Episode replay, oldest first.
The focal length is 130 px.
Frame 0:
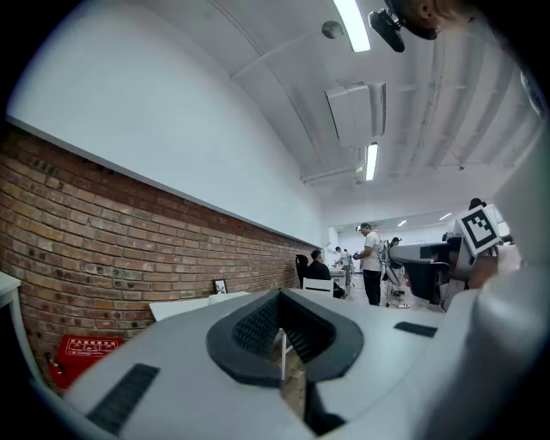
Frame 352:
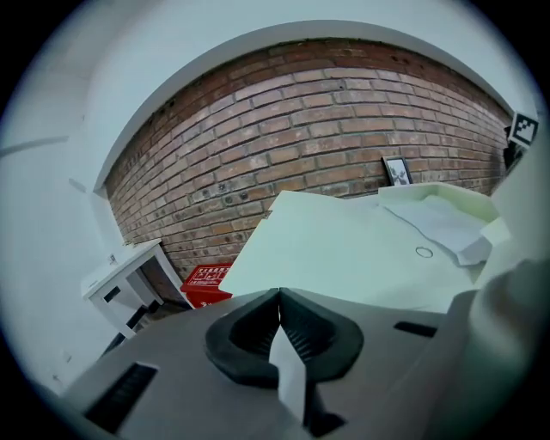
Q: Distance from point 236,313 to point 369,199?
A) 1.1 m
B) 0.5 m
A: B) 0.5 m
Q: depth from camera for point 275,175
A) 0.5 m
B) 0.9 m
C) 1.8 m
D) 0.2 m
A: A) 0.5 m
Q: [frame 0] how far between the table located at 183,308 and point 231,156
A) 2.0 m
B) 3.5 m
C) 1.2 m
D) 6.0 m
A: C) 1.2 m
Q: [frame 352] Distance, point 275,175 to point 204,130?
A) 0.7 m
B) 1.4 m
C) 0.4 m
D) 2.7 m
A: C) 0.4 m
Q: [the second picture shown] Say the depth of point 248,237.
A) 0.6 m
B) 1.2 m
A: A) 0.6 m
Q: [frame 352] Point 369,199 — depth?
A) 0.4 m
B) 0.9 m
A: A) 0.4 m
